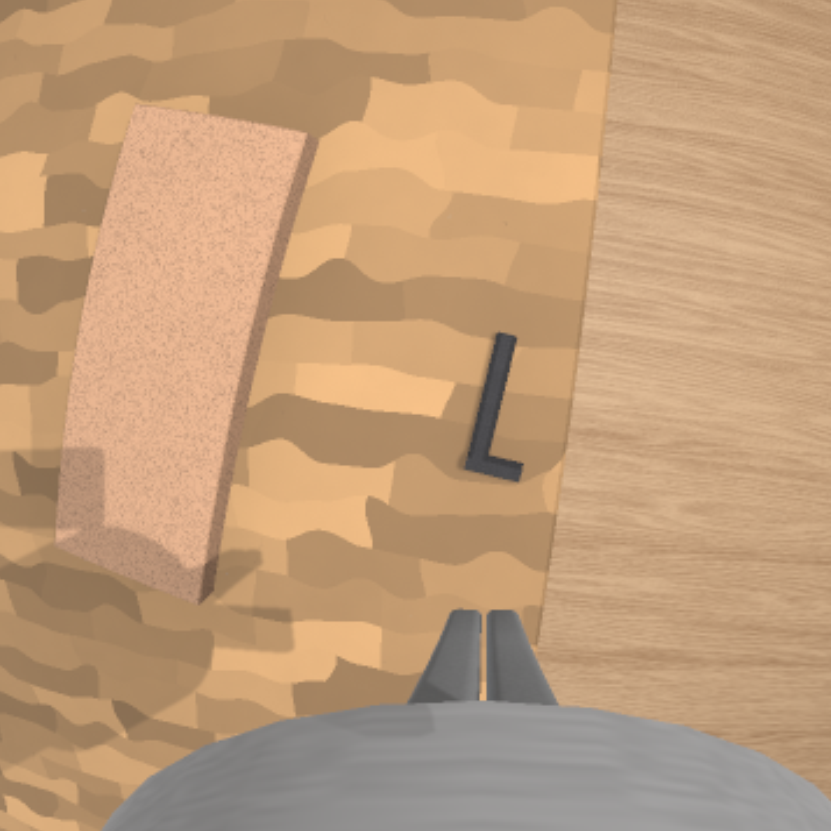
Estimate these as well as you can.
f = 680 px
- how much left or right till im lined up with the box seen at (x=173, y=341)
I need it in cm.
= 14.7 to the left
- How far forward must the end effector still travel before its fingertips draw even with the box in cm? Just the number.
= 17.8
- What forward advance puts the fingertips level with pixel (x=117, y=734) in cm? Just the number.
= 20.5
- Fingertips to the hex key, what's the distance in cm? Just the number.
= 18.5
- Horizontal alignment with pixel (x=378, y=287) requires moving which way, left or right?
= left
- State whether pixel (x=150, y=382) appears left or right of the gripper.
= left
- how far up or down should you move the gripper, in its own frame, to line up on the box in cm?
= 5.1 up
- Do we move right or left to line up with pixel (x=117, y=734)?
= left
